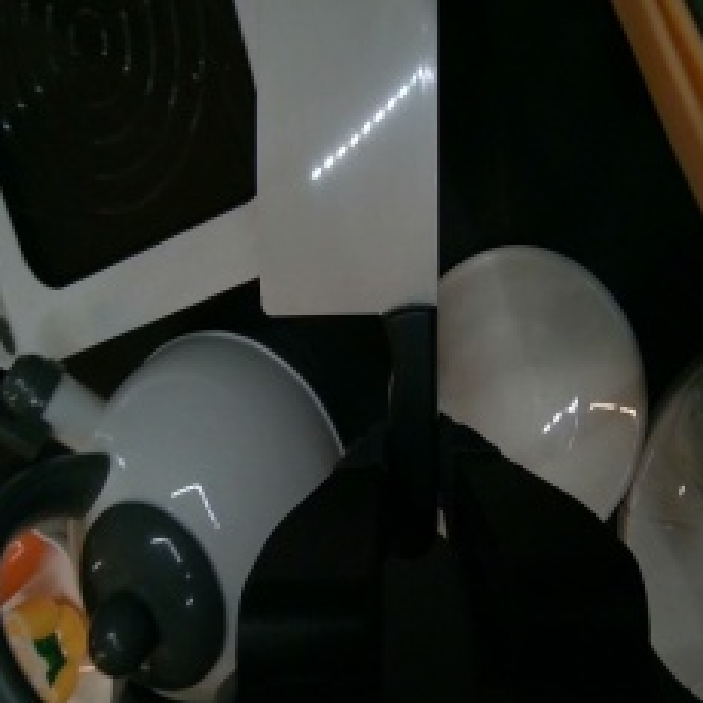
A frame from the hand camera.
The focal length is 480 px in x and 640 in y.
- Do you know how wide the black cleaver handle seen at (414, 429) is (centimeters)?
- I'd estimate 1.3 cm.
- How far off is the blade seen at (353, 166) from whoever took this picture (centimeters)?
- I'd say 11.6 cm.
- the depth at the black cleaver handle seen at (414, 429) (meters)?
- The black cleaver handle seen at (414, 429) sits about 0.123 m away.
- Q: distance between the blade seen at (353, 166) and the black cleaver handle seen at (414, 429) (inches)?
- Roughly 2.0 in in a straight line.
